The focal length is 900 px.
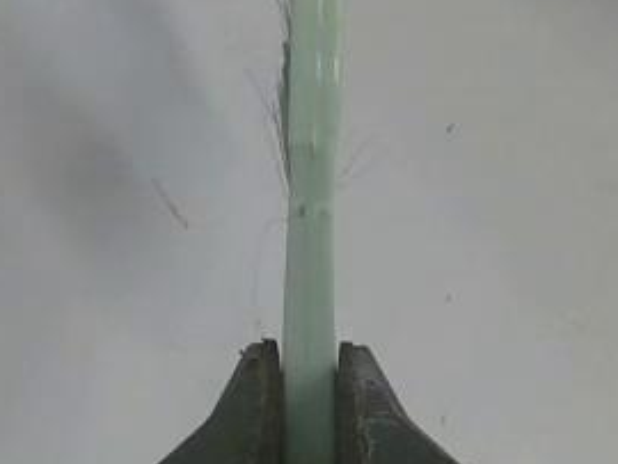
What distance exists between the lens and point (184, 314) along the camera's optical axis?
379mm

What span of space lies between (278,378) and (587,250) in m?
0.27

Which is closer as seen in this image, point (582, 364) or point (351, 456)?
point (351, 456)

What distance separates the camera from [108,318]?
382 millimetres

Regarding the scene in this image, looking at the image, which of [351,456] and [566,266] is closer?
[351,456]

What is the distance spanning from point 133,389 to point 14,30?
16.4cm

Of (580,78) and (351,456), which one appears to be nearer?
(351,456)

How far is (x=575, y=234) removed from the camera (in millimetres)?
368

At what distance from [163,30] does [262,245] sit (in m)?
0.10

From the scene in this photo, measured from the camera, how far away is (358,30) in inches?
14.83

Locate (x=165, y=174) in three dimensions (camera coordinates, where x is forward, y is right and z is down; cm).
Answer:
(38.1, -6.1, -2.4)

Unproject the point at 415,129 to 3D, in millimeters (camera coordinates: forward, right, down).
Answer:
(374, 45, -43)

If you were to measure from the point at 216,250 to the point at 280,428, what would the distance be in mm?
263

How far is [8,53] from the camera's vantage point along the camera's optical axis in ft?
1.27

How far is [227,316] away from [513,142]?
0.14 meters

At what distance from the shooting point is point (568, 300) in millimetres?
368

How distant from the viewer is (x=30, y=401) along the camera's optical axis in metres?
0.38

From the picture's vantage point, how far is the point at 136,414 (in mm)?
380

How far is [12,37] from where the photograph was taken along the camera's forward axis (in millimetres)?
387

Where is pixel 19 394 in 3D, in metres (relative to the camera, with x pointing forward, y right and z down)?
(0.384, -0.125, 0.070)

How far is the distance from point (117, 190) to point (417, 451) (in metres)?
0.30
